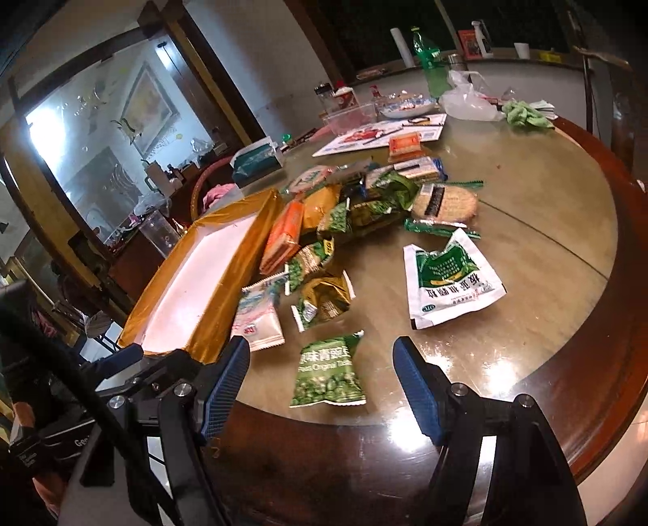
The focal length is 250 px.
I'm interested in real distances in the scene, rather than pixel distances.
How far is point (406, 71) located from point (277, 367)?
5.627ft

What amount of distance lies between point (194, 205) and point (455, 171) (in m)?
1.427

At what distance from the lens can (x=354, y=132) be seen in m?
0.620

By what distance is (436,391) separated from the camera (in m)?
0.073

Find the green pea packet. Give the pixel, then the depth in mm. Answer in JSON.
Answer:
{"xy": [328, 374], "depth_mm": 157}

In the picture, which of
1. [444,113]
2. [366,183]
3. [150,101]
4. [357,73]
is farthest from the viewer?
[150,101]

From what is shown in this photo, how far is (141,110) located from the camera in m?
2.089

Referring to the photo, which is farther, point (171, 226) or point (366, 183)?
point (171, 226)

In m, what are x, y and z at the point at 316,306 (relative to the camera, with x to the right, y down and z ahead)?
(-0.003, 0.026, 0.195)

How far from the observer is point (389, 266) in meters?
0.270

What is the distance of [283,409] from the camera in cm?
20.4

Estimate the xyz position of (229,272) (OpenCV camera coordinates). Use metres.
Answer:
(-0.106, -0.002, 0.276)

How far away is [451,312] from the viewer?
0.164m

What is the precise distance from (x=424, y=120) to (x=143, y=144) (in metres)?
3.774

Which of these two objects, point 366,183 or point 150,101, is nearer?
point 366,183

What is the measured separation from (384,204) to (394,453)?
0.255m

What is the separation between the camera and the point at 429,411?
0.227 feet

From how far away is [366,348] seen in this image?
21.5cm

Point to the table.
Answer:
(547, 227)
